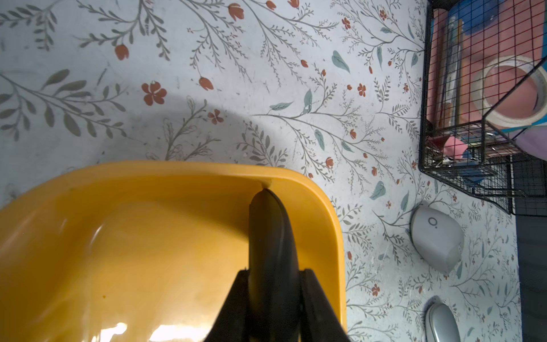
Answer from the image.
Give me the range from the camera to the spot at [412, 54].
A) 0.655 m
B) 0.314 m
B
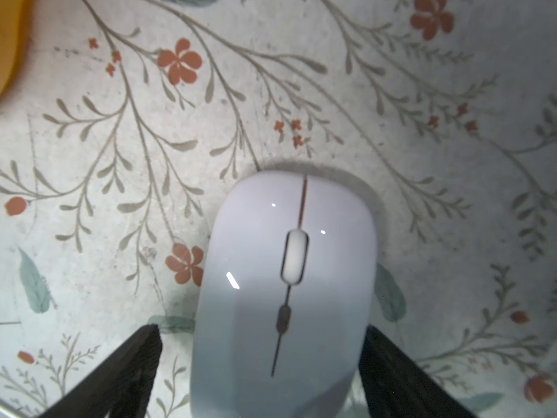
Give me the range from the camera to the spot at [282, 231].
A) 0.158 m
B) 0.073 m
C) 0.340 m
B
